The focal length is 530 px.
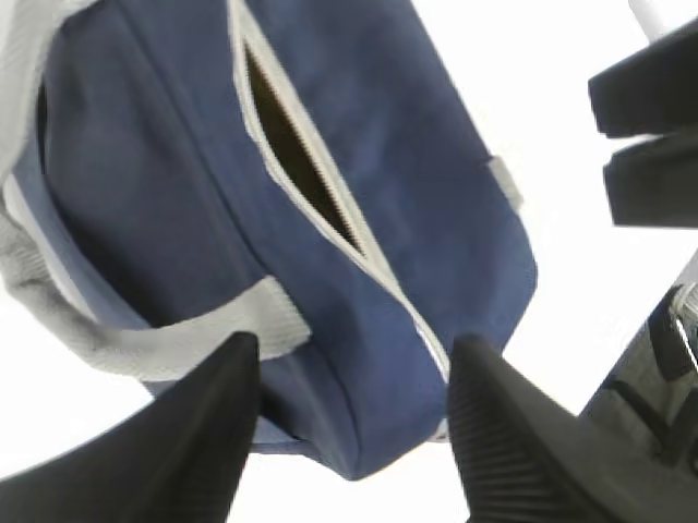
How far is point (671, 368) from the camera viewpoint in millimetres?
1069

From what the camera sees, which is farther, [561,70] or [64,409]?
[561,70]

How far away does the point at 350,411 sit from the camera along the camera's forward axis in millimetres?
151

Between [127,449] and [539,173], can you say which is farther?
[539,173]

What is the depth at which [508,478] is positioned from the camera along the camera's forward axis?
0.279 ft

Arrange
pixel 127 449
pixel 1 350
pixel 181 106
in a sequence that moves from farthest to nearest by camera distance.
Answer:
pixel 1 350 → pixel 181 106 → pixel 127 449

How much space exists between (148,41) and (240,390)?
0.095m

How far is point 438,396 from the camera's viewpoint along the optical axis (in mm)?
171

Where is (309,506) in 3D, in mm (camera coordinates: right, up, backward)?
(-26, -170, -349)

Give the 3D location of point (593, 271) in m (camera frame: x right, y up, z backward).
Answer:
(0.225, -0.026, -0.498)

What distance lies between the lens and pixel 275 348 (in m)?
0.146

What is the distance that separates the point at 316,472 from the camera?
353 millimetres

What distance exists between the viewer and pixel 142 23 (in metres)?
0.141

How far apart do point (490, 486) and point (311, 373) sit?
65 millimetres

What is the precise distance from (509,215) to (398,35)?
7.4 centimetres

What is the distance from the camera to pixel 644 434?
1.387m

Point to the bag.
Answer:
[393,163]

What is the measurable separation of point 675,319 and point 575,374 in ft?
2.234
